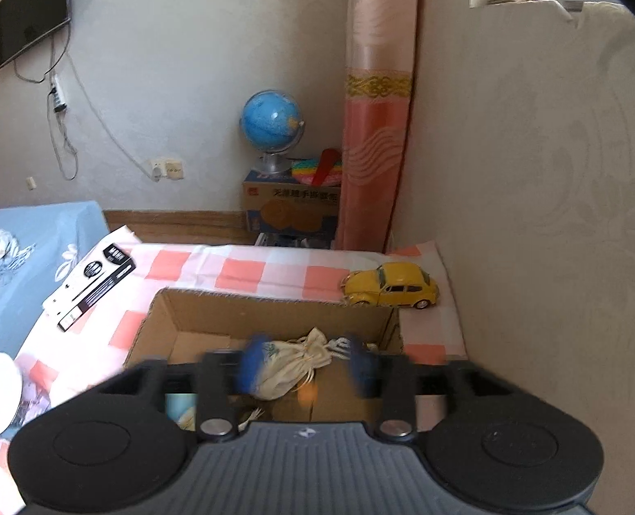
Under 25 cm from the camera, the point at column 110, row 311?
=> no
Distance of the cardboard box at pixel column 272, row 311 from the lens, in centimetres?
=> 28.4 cm
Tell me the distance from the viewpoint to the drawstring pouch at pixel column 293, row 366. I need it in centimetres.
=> 26.2 cm
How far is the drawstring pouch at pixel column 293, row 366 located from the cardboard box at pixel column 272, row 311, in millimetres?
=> 56 mm
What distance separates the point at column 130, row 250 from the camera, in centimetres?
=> 41.4 cm
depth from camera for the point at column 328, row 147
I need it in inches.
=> 44.6 in
